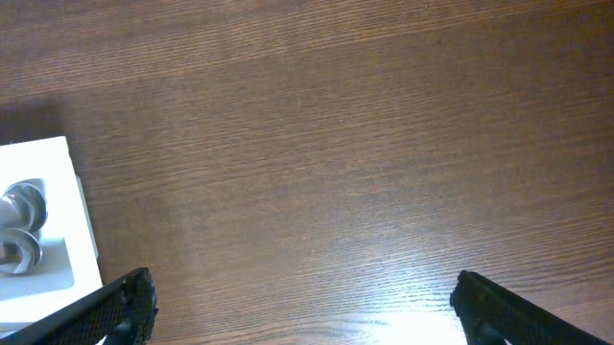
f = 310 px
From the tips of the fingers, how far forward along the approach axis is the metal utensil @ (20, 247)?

Approximately 12.7 centimetres.

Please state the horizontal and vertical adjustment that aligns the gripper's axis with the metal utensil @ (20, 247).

Move the gripper 22.9 centimetres left and 8.8 centimetres down.

